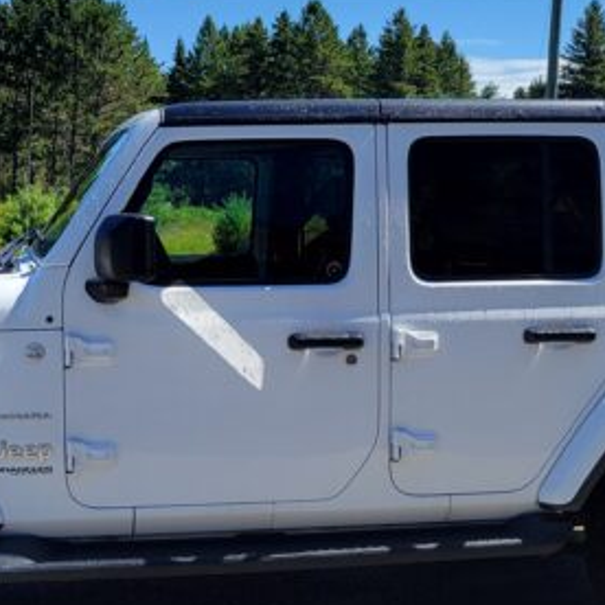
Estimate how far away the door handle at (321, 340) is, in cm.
393.7
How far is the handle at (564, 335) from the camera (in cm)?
405.2
